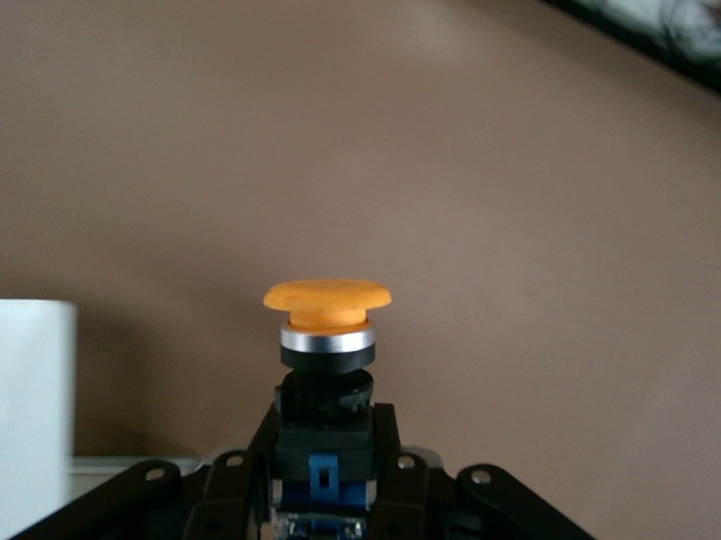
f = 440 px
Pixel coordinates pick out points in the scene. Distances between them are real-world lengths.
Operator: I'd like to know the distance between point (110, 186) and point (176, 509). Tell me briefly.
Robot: As the crow flies, point (110, 186) to point (176, 509) is 45.7 centimetres.
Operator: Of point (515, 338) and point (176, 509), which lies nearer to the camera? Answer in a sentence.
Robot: For point (515, 338) versus point (176, 509), closer to the camera is point (176, 509).
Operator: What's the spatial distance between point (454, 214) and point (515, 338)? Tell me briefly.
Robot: Point (454, 214) and point (515, 338) are 14.6 centimetres apart.
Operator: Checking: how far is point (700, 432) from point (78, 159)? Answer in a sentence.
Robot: Measured point to point, point (700, 432) and point (78, 159) are 72.8 centimetres apart.
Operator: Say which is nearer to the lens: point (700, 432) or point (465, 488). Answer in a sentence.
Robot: Measured from the camera, the closer of point (700, 432) and point (465, 488) is point (465, 488).
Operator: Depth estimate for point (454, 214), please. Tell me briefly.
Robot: Point (454, 214) sits 46.1 centimetres from the camera.
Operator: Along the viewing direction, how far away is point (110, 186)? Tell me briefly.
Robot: Point (110, 186) is at a depth of 47.1 centimetres.
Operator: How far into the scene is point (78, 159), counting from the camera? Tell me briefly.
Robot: The image puts point (78, 159) at a depth of 47.2 centimetres.
